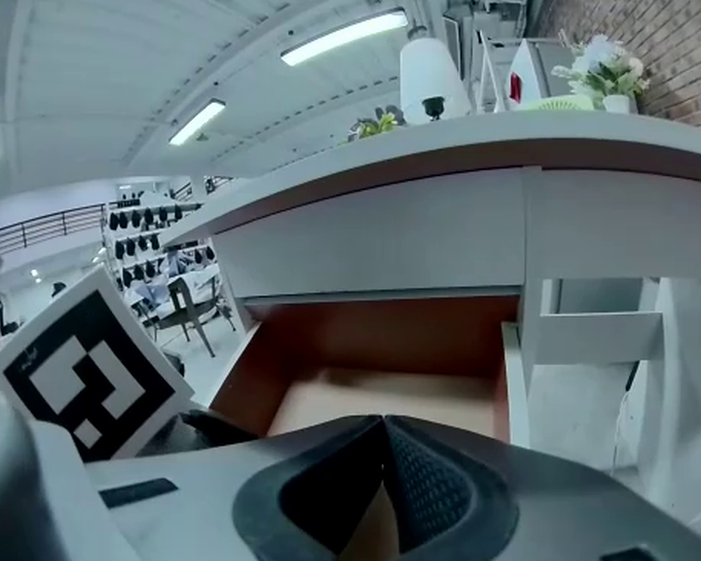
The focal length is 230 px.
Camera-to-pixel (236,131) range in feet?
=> 12 feet
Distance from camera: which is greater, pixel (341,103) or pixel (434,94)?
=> pixel (341,103)
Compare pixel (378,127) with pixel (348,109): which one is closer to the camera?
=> pixel (378,127)
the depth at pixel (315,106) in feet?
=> 12 feet
